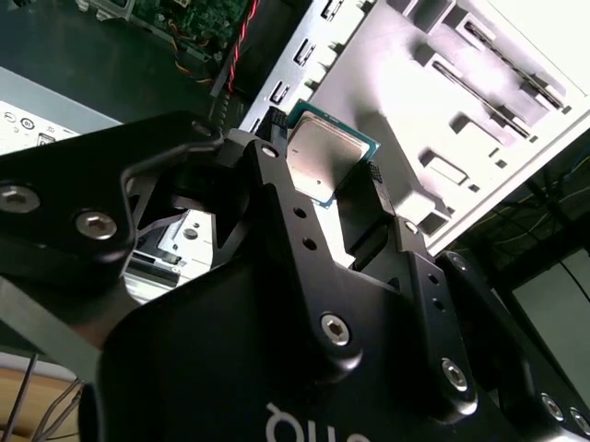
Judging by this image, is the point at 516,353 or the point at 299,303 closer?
the point at 299,303

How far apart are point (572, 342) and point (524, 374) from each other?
1.491 m

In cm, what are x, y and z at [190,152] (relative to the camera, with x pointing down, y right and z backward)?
(-1.9, -2.8, -10.1)

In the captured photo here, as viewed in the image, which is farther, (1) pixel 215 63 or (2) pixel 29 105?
(1) pixel 215 63

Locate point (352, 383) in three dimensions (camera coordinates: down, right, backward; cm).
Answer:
(3.1, 1.1, -6.9)

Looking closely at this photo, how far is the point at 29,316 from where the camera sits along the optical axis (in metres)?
0.063

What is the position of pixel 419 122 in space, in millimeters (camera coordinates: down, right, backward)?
(-99, 130, -372)

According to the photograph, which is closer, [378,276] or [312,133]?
[378,276]

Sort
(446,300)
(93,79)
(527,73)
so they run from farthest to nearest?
(527,73) > (93,79) > (446,300)

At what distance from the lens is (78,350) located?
0.201 feet

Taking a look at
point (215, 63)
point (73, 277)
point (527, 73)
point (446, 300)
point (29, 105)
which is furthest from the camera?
point (527, 73)

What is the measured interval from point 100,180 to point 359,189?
0.330 feet

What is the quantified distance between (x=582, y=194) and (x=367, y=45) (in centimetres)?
165.7

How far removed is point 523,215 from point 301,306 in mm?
1788

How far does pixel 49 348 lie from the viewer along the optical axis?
0.064 m

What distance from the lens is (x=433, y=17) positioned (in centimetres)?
27.9

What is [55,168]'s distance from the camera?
71 mm

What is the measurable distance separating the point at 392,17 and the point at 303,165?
0.230 m

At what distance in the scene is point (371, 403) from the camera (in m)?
0.068

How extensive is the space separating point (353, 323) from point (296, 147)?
0.298 feet

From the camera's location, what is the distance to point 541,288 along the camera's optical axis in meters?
1.347

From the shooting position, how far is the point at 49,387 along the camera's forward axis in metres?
0.883

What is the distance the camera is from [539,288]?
1.354 meters
